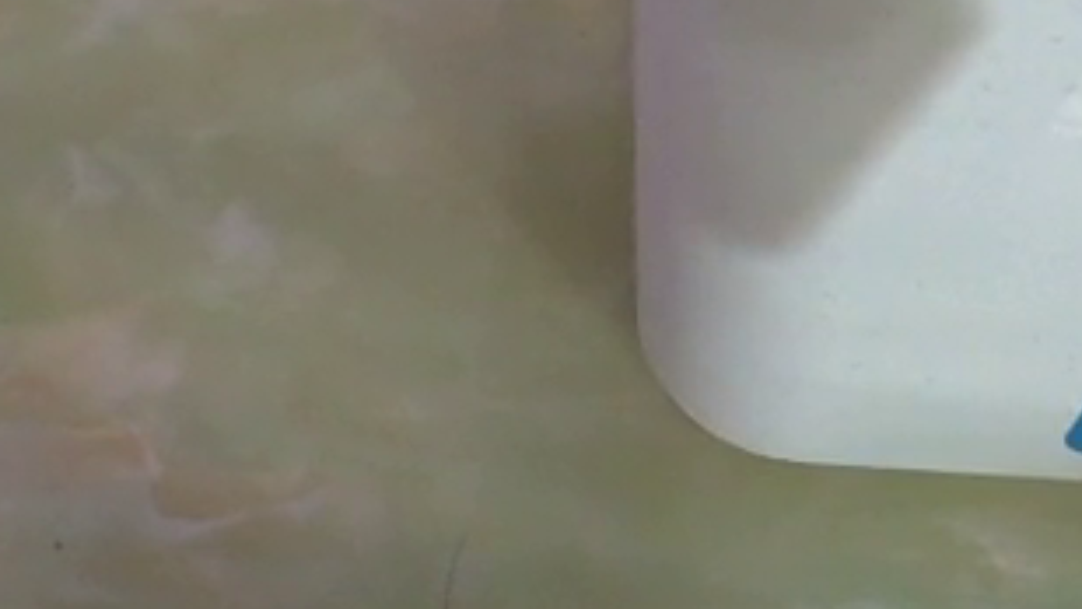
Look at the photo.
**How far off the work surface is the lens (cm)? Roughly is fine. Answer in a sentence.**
The camera is at 17 cm.

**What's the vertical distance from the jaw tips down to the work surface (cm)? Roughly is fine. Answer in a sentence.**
The tips are 8 cm up.

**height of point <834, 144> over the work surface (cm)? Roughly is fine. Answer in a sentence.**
It's 7 cm up.

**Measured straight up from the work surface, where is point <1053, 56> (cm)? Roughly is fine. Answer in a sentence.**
Its height is 9 cm.

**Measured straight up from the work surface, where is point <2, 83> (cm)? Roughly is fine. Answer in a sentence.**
It's 0 cm up.

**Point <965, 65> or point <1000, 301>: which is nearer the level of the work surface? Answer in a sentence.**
It's point <1000, 301>.

